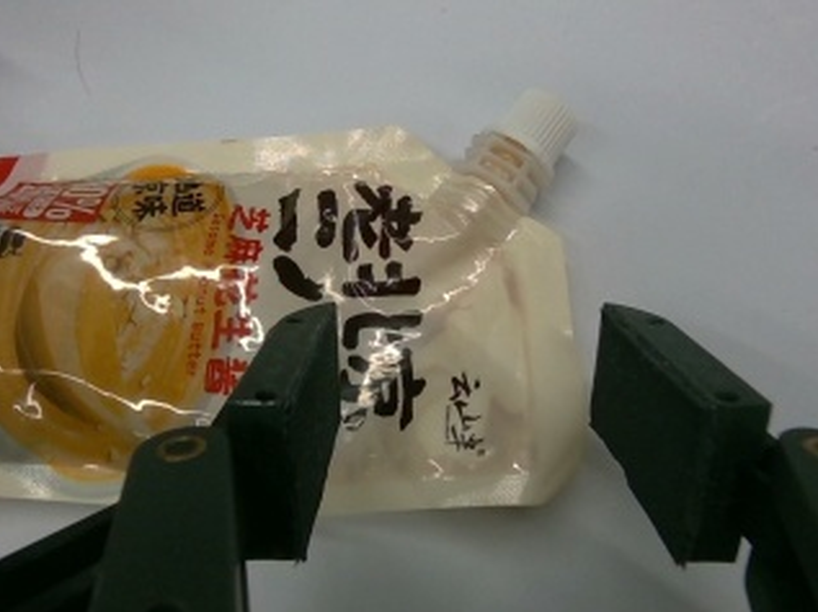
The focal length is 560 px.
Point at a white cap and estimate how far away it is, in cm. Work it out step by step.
Pixel: (535, 122)
Opposite edges: (513, 106), (565, 144)
Span in the image = √((565 − 513)² + (144 − 106)²) = 64 px
True span ≈ 1.6 cm
Distance = focal length × true span / span in the image = 560 × 1.6 / 64 = 14.0 cm
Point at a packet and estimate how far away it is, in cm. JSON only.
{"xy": [96, 272], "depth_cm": 11.8}
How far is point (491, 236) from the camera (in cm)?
12.8
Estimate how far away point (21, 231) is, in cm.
12.1
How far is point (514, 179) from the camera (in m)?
0.13
